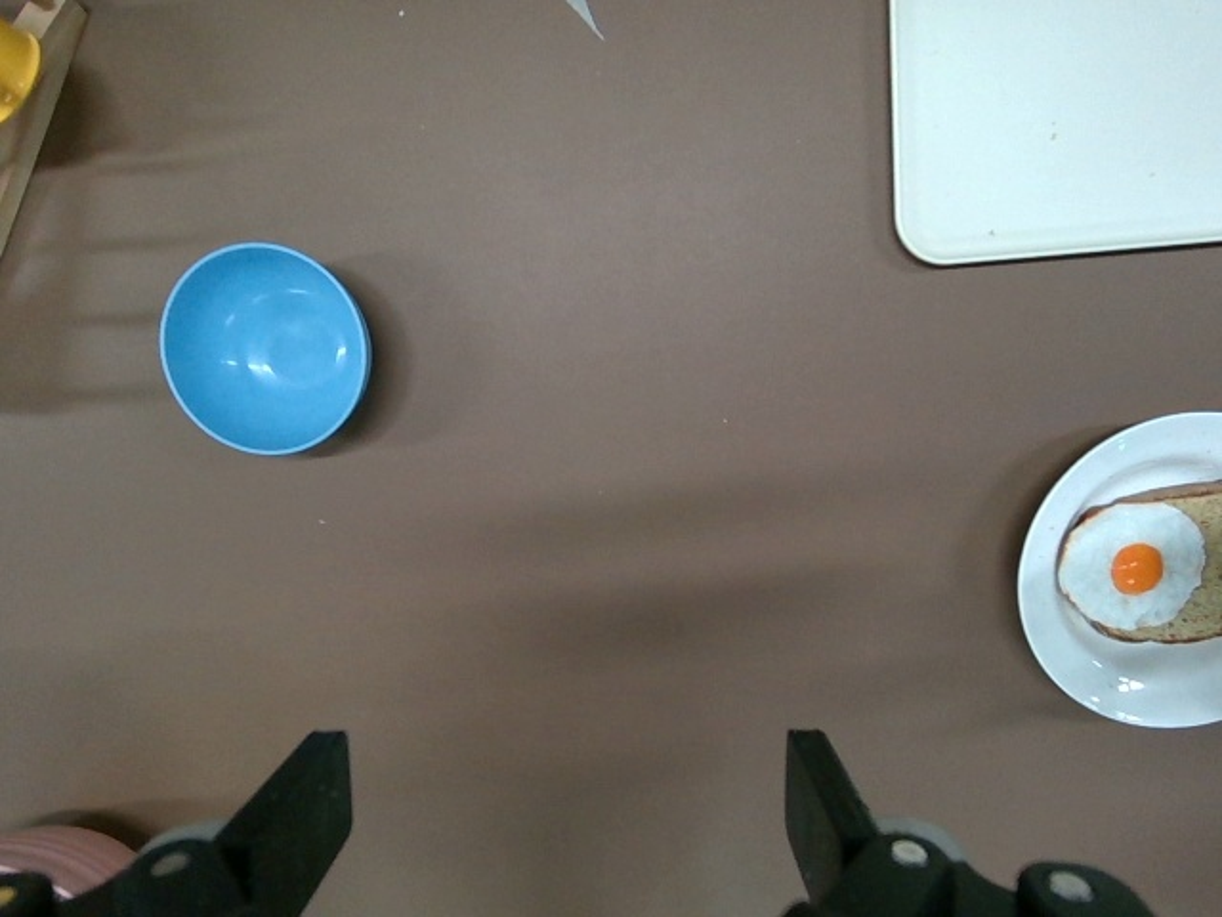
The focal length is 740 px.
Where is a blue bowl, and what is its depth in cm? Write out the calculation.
Position in the image: (264, 339)
Opposite edges: (192, 419), (334, 277)
Apparent size = √((334 - 192)² + (419 - 277)²) = 201 px
Physical size ≈ 13.3 cm
Depth = focal length × physical size / apparent size = 740 × 13.3 / 201 = 49.0 cm
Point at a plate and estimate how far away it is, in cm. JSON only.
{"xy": [1159, 686], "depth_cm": 52.3}
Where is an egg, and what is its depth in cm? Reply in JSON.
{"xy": [1135, 554], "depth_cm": 50.6}
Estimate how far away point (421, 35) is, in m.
0.488
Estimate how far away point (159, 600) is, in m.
0.557
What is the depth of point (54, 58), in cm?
48.5
